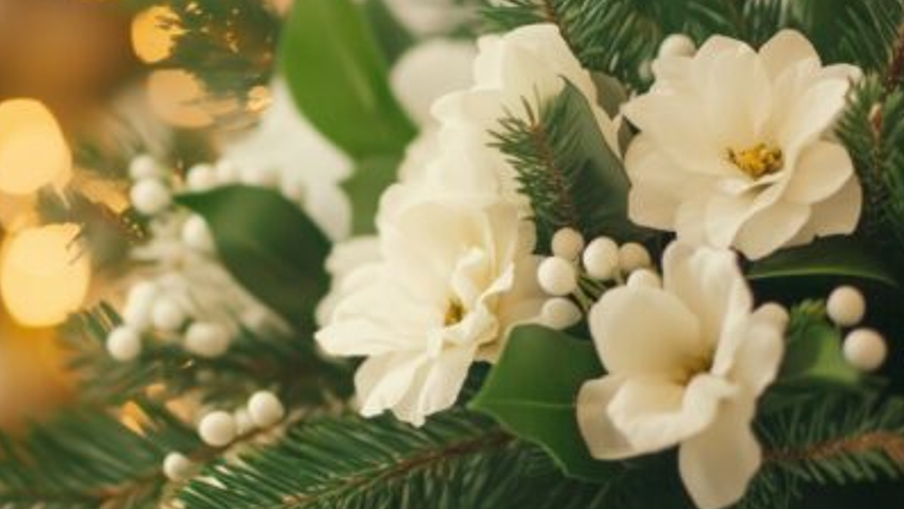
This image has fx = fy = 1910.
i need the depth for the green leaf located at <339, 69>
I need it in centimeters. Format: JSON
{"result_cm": 65.1}
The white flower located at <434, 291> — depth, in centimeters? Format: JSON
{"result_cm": 54.3}
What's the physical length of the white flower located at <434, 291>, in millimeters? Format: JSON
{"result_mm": 78}
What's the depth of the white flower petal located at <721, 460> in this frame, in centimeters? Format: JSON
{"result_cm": 49.8}
